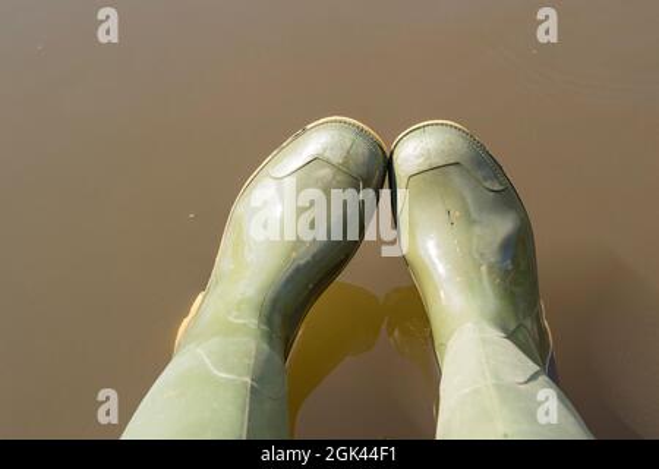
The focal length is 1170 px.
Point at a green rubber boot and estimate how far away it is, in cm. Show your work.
Pixel: (264, 287)
Opposite edges: (185, 437), (352, 120)
Apparent size = √((352 - 185)² + (437 - 120)²) = 358 px
Physical size ≈ 26.0 cm
Distance = focal length · physical size / apparent size = 1170 · 26.0 / 358 = 85.0 cm
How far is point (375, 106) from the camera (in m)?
0.982
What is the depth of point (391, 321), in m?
0.943
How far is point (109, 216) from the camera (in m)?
0.964
